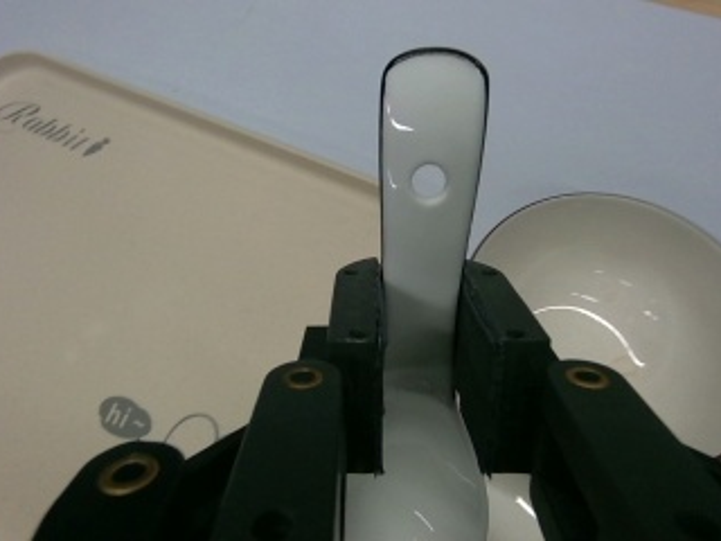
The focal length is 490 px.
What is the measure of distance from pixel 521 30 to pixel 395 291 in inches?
13.14

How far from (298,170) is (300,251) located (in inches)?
2.29

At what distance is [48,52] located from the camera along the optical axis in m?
0.387

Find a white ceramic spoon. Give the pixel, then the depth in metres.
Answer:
(433,213), 0.088 metres

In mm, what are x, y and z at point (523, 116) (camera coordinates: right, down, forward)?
(107, -101, 317)

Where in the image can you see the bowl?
[627, 305]

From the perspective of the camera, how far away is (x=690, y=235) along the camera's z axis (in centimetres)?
19.7

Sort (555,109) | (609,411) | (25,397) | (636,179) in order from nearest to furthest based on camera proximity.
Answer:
(609,411) → (25,397) → (636,179) → (555,109)

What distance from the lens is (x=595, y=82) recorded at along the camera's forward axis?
32.4 centimetres

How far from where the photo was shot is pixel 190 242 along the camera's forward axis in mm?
298

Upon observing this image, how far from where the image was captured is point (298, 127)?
33.1 cm

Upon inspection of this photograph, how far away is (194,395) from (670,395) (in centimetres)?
22.1

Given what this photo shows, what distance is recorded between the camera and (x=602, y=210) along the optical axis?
20.7 centimetres

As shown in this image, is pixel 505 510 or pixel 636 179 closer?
pixel 505 510

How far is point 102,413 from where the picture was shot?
0.844 feet

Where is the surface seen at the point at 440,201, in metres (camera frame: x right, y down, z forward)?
(0.014, -0.012, 0.087)

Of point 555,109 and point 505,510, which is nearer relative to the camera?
point 505,510

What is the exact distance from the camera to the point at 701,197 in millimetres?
280

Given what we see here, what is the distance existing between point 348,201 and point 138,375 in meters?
0.152
